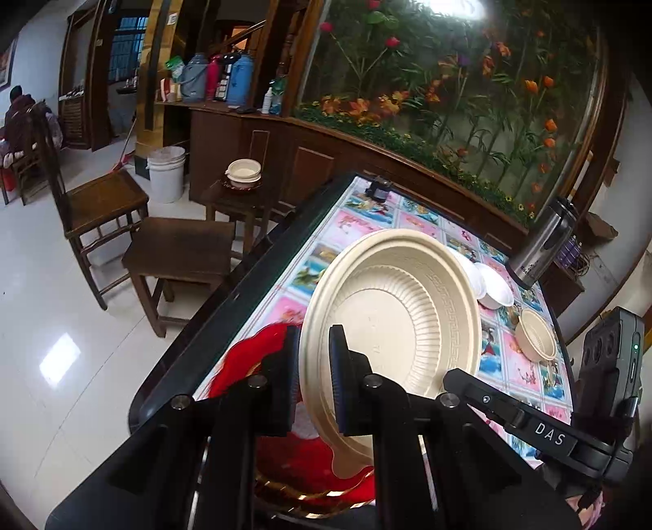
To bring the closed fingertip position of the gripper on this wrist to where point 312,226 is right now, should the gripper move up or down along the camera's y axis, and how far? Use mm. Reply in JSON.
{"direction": "up", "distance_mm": 115}

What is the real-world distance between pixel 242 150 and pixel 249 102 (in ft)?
1.089

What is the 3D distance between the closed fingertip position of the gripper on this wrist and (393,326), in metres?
0.065

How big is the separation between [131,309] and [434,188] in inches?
67.51

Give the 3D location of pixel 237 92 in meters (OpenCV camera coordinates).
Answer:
(-0.483, -1.108, 1.261)

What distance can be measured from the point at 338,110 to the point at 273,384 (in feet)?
4.925

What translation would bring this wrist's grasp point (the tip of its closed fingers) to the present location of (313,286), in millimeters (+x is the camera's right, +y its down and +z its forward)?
(0, -6, 247)

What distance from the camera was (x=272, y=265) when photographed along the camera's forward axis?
0.388 metres

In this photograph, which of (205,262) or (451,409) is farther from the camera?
(205,262)

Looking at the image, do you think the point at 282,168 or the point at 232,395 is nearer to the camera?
the point at 232,395

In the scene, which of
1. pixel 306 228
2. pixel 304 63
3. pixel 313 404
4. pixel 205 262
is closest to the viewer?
pixel 313 404

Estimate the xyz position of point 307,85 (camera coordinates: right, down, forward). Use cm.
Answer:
(-3.9, -108.1, 121.8)

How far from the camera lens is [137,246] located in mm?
689

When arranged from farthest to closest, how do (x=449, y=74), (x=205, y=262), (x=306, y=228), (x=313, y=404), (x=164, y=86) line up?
(x=164, y=86) → (x=449, y=74) → (x=205, y=262) → (x=306, y=228) → (x=313, y=404)

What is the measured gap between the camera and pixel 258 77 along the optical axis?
1.172 metres

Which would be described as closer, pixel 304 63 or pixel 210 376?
pixel 210 376

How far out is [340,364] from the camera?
0.087 m

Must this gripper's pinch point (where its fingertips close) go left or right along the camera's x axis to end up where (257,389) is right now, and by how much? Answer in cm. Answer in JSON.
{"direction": "left", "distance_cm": 1.8}

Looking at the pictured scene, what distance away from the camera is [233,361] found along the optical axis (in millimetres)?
217

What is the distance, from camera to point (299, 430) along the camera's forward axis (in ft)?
0.708

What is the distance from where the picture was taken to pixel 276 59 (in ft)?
3.836

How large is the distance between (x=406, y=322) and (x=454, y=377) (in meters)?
0.057

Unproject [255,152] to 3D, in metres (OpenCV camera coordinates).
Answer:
(-0.355, -0.706, 1.405)

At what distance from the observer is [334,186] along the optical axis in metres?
0.662

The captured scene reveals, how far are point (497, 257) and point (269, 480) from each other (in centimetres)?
84.3

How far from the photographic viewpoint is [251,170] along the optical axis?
1.020 meters

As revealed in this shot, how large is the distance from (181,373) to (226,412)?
0.720ft
